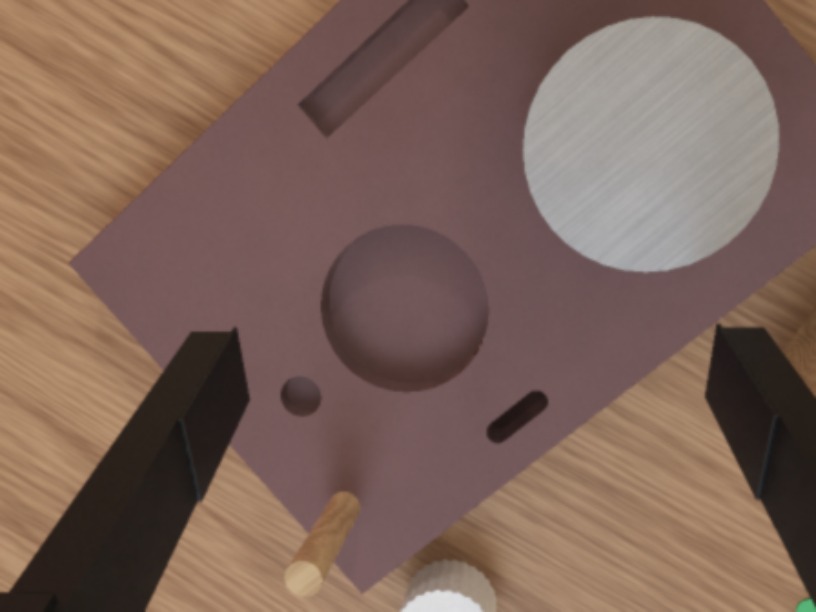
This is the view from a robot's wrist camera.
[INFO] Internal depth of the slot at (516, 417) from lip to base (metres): 0.012 metres
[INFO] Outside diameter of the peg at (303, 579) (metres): 0.009 metres
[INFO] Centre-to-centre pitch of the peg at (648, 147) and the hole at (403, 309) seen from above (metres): 0.070 metres
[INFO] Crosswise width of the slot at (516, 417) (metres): 0.006 metres
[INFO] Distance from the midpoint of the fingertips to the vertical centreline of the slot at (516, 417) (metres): 0.030 metres
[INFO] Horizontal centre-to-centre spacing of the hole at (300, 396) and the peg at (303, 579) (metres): 0.034 metres
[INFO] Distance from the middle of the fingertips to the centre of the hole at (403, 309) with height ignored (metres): 0.024 metres
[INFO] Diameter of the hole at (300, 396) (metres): 0.012 metres
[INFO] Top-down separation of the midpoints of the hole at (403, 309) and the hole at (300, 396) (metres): 0.038 metres
